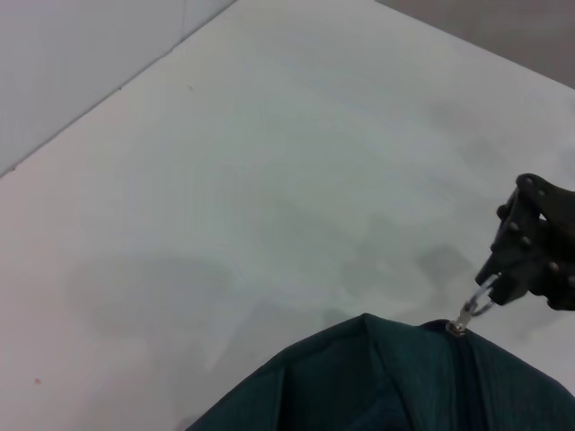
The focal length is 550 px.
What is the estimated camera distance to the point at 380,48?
660mm

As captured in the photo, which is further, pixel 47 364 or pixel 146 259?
pixel 146 259

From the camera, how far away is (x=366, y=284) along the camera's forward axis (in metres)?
0.427

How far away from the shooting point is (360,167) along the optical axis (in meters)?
0.515

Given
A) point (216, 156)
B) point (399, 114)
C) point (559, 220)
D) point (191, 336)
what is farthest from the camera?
point (399, 114)

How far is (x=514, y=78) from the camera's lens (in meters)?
0.681

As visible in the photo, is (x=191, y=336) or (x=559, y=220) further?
(x=191, y=336)

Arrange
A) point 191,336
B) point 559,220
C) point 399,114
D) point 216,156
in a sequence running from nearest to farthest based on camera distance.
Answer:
point 559,220, point 191,336, point 216,156, point 399,114

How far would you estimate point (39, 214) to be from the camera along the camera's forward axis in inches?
15.62

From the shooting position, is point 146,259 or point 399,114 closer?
point 146,259

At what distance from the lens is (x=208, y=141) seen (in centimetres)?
48.9

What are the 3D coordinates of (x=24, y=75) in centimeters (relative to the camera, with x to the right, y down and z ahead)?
(-17.3, -9.6, 37.3)

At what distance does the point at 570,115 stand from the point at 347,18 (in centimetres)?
29.2

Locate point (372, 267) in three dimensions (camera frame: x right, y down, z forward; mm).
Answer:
(73, 40, 440)

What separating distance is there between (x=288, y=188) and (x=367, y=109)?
0.519 feet

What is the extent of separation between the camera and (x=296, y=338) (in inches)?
15.04

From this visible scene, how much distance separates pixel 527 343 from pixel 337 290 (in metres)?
0.153

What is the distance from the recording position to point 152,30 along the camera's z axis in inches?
19.69

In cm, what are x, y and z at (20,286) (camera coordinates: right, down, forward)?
(-16.9, 4.5, 35.8)

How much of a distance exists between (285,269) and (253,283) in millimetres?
29

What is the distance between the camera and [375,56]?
64.5 centimetres

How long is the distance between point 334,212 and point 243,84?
0.175 metres

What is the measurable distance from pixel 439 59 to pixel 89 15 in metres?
0.430
